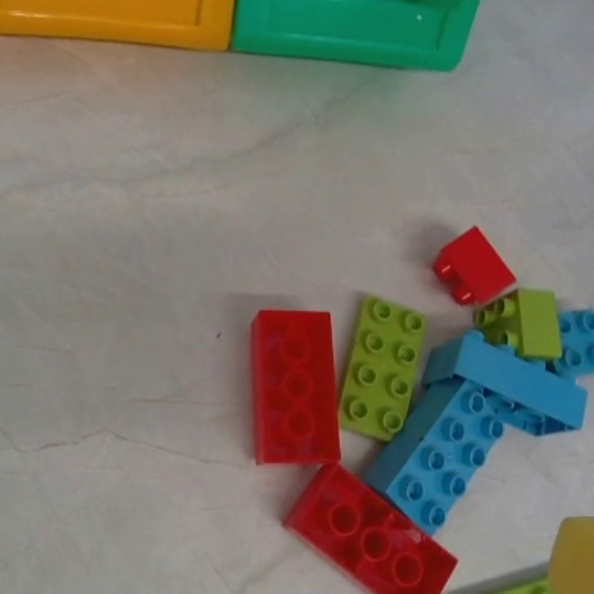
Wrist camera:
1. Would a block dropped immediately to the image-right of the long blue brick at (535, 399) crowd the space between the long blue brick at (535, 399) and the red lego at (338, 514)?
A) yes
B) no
B
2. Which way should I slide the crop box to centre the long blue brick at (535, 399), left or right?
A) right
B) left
A
